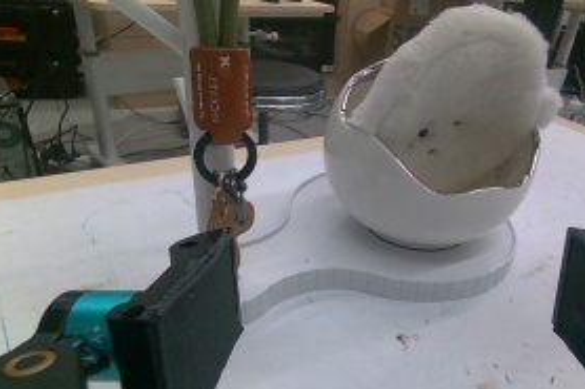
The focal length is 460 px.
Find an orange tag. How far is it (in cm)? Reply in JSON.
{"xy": [219, 64], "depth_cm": 18.1}
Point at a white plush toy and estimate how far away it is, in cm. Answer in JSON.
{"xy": [457, 101], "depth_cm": 25.6}
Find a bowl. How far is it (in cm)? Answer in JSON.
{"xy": [421, 217], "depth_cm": 26.3}
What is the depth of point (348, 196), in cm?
28.5
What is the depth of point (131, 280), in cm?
26.6
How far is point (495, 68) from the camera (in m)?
0.243
